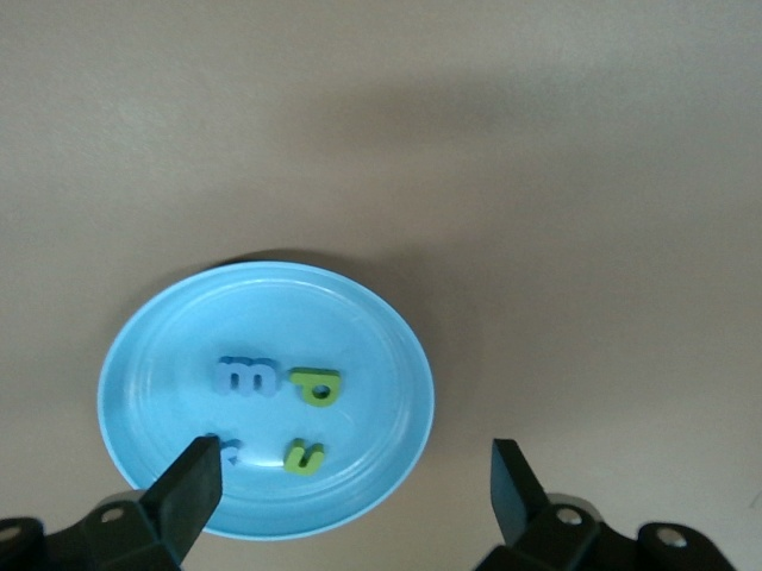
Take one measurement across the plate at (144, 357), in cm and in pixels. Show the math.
True size ≈ 19.7 cm
Opposite edges: (98, 401), (433, 401)
Size in the image = 433 - 98 = 335 px
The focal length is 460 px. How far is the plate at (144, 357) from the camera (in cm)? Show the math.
Distance = focal length · true size / size in the image = 460 · 19.7 / 335 = 27.1 cm
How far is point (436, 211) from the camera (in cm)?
28.0
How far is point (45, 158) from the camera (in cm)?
24.0
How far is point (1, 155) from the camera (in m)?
0.24
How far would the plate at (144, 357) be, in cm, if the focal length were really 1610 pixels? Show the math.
Distance = focal length · true size / size in the image = 1610 · 19.7 / 335 = 94.7 cm
